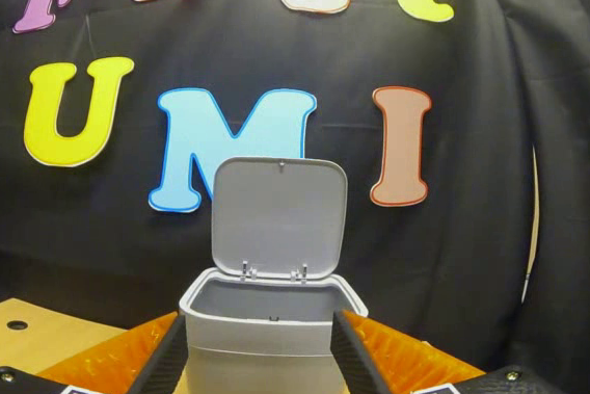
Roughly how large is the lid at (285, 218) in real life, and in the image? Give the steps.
Physical size ≈ 19.1 cm
Edge pixels: (212, 215), (344, 221)
Size in the image = sqrt((344 - 212)^2 + (221 - 215)^2) = 132 px
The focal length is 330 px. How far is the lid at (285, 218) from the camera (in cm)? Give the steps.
Depth = focal length * physical size / size in the image = 330 * 19.1 / 132 = 47.8 cm
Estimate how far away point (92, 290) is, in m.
0.70
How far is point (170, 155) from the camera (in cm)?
67.6
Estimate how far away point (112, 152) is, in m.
0.69
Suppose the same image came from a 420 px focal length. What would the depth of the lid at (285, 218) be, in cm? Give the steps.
Depth = focal length * physical size / size in the image = 420 * 19.1 / 132 = 60.8 cm
